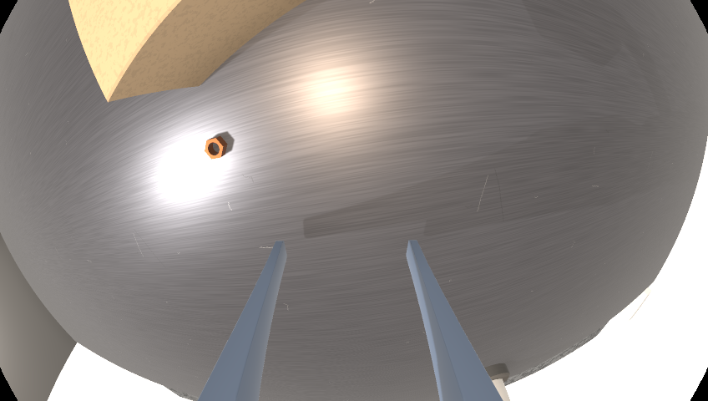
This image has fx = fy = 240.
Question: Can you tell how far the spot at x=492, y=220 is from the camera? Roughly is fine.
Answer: Estimated at 5 inches.

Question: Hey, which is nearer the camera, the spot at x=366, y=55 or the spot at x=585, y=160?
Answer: The spot at x=366, y=55 is closer to the camera.

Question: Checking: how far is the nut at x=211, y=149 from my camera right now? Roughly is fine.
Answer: I'd estimate 4 inches.

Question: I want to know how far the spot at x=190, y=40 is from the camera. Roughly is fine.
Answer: Its depth is about 2 inches.

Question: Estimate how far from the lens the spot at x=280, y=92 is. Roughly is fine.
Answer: Approximately 4 inches.

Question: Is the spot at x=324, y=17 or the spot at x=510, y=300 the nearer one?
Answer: The spot at x=324, y=17, it seems.

